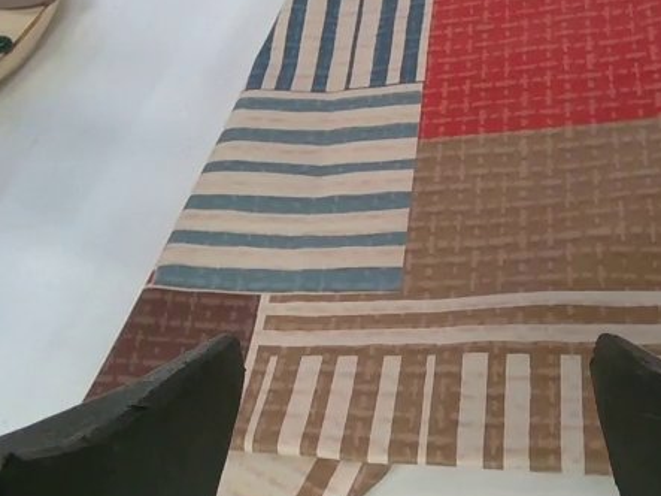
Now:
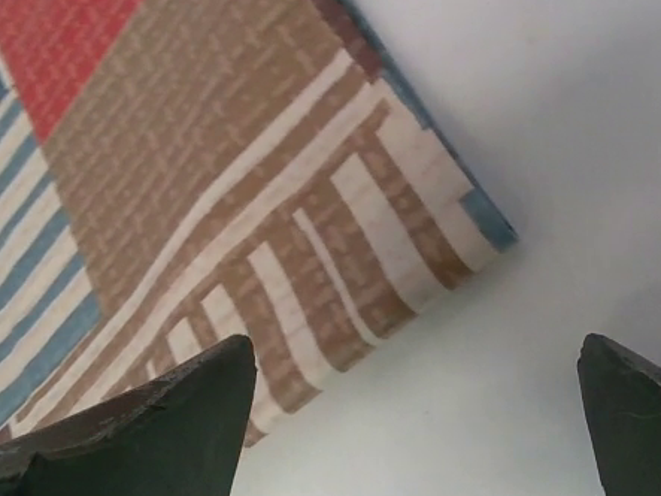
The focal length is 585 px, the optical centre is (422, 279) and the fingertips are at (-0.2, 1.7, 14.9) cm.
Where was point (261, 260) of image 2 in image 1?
[569, 364]
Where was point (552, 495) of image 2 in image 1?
out of view
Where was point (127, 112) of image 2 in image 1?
[511, 182]
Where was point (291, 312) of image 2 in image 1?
[574, 414]
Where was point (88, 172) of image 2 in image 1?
[450, 190]
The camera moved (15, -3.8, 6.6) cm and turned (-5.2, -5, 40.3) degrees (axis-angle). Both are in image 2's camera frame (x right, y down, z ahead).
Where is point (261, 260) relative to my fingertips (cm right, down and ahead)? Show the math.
Match in image 1: (569, 364)
Lens distortion: small
Without the rotation = (569, 364) rotated by (5.2, 5, -40.3) degrees = (623, 181)
Disparity in x = 623 - 261 = 362 px
Pixels from centre = 623 - 422 = 201 px
Depth = (focal length × move right - pixels from centre × move ahead) / disparity = (585 × 15 - 201 × 6.6) / 362 = (8775 - 1326.6) / 362 = 7448.4 / 362 = 20.6 cm
Right of the camera = (x - centre x) × depth / focal length = (261 - 422) × 20.6 / 585 = -5.7 cm
Down from the camera = (y - centre y) × depth / focal length = (260 - 279) × 20.6 / 585 = -0.7 cm
Offset = (right, down, depth) - fingertips = (-5.7, -0.7, 20.6) - (-0.2, 1.7, 14.9) = (-5.5, -2.4, 5.7) cm
Would the fingertips close on that exact spot? no
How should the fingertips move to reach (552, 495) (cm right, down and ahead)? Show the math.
Match in image 1: out of view, so can't triangulate
Depth by eye ≈ 15.7 cm
Right of the camera = (x - centre x) × depth / focal length = (552 - 422) × 15.7 / 585 = 3.5 cm
Down from the camera = (y - centre y) × depth / focal length = (495 - 279) × 15.7 / 585 = 5.8 cm
Offset = (right, down, depth) - fingertips = (3.5, 5.8, 15.7) - (-0.2, 1.7, 14.9) = (3.7, 4.1, 0.8) cm
Would the fingertips close on that exact spot? no
